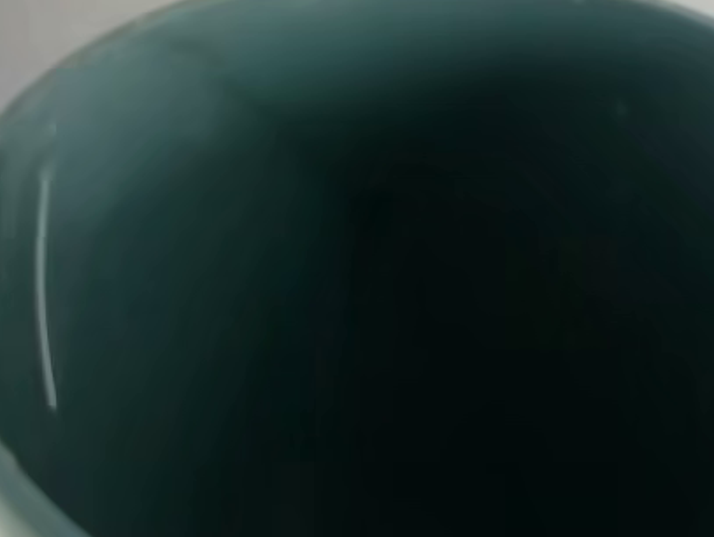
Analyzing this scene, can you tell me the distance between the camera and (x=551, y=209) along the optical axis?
116 millimetres

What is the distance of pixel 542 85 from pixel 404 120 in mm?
15

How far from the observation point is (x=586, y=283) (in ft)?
0.397

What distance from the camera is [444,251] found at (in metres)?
0.126

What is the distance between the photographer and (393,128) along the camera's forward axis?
111mm

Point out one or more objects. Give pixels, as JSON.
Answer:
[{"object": "teal cup", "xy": [357, 341]}]

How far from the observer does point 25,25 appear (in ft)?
1.022

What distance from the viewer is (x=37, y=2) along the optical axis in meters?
0.310

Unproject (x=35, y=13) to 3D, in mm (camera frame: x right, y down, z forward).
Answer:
(-90, -71, 311)

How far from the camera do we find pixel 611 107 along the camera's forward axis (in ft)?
0.341

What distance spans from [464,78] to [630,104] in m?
0.016

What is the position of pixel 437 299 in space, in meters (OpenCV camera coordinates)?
(0.010, 0.004, 0.132)

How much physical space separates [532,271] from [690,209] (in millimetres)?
24

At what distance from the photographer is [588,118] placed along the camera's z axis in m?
0.106
